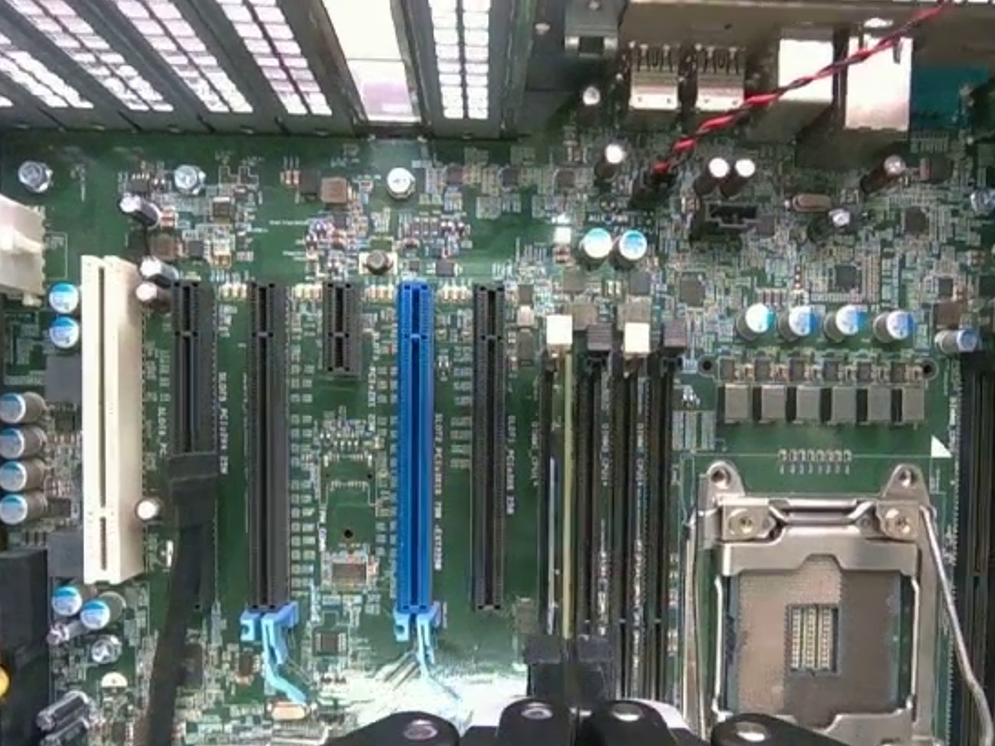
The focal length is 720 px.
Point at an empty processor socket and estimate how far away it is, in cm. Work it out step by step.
Location: (815, 622)
Opposite edges: (715, 611), (937, 611)
Apparent span = 937 - 715 = 222 px
Physical span ≈ 6.7 cm
Depth = focal length · physical span / apparent span = 720 · 6.7 / 222 = 21.7 cm
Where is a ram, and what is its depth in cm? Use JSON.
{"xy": [567, 478], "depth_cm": 20.3}
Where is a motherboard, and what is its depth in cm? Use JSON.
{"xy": [356, 522], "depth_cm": 20.4}
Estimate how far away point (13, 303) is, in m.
0.197
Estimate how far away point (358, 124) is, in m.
0.195
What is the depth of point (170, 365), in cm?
19.8
